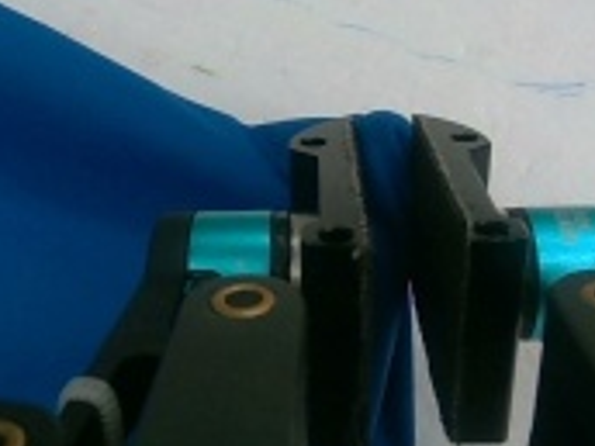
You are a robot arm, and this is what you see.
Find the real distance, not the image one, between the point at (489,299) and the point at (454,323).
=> roughly 0.5 cm
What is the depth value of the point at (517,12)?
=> roughly 16.3 cm
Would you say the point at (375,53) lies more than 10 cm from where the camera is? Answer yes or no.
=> yes
